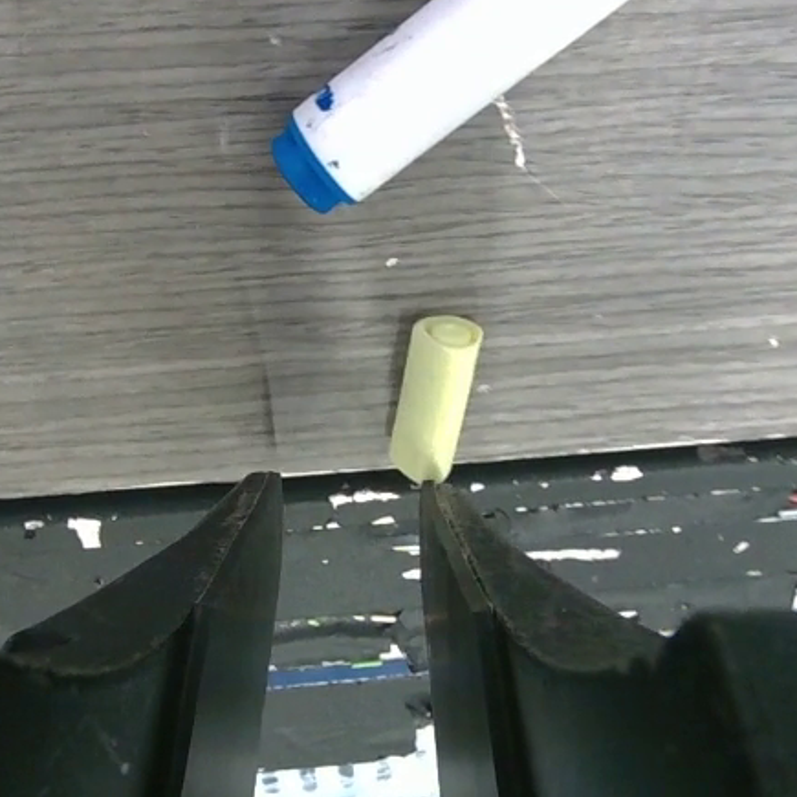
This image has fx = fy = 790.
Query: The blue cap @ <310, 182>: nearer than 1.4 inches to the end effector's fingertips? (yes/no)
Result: No.
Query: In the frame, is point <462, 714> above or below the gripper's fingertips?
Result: Below.
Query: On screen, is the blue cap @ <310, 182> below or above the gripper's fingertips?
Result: Above.
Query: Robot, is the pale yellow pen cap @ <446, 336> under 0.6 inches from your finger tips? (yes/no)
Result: No.
